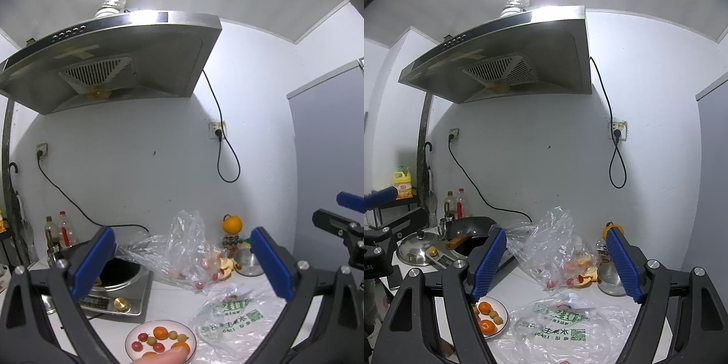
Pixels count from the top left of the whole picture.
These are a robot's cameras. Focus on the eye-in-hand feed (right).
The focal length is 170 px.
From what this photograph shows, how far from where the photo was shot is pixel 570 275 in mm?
560

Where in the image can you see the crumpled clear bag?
(553, 252)

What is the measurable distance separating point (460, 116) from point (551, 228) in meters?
0.94

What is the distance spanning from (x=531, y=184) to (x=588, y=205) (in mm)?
301

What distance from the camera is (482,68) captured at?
637 millimetres

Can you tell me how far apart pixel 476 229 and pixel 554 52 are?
771mm

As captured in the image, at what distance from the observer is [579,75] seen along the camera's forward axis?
0.61 meters

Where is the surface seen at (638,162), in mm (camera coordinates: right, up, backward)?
(441, 96, -738)

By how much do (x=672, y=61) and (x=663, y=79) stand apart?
0.590 ft

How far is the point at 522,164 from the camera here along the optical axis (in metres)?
0.90

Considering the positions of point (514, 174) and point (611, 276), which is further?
point (514, 174)

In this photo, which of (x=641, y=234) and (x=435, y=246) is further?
(x=641, y=234)

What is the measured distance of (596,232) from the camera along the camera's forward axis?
811 millimetres

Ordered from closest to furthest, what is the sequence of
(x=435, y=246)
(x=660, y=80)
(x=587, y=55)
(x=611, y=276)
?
1. (x=587, y=55)
2. (x=611, y=276)
3. (x=435, y=246)
4. (x=660, y=80)

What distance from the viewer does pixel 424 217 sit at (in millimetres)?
128

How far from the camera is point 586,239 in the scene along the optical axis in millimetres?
826

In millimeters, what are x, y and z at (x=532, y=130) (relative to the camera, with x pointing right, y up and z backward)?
(-69, 267, -871)

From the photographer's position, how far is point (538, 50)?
1.596 feet
